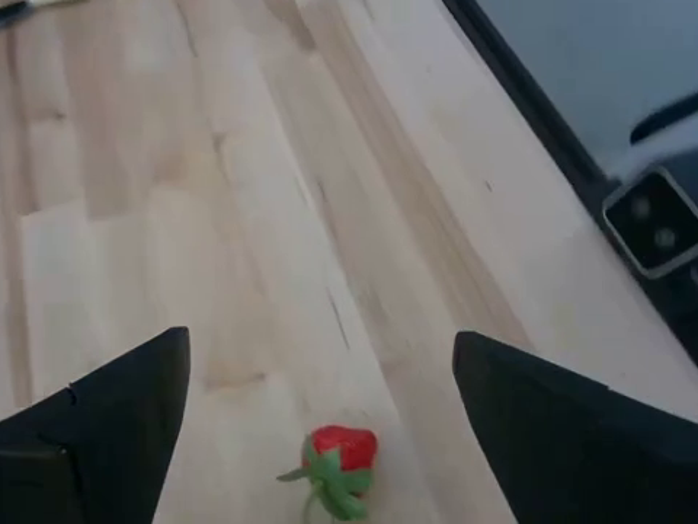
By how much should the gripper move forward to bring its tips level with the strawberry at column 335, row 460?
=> About 6.1 cm, forward only.
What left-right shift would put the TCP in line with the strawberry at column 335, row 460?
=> Should be 1.3 cm to the right.
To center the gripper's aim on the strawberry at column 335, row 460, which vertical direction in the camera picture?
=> Down, as the camera sees it.
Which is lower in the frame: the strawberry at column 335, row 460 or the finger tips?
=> The strawberry at column 335, row 460 is lower in the frame.
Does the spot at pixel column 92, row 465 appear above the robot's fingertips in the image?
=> No.
